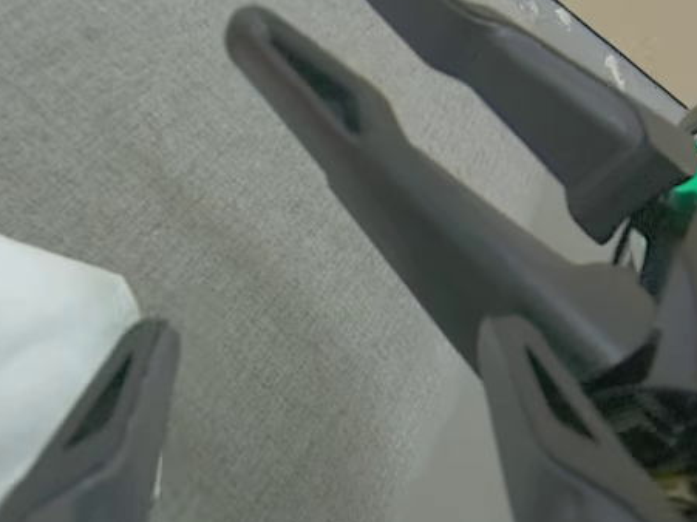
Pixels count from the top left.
d(the spot at (567, 142), the spot at (266, 230)) (centimetres) = 11.1
d(the spot at (594, 155), the spot at (578, 348)) (centimetres) = 5.7
d(the spot at (592, 162), the spot at (396, 386)) (centimetres) = 10.7
nearer the camera, the spot at (578, 348) or the spot at (592, 162) = spot at (578, 348)
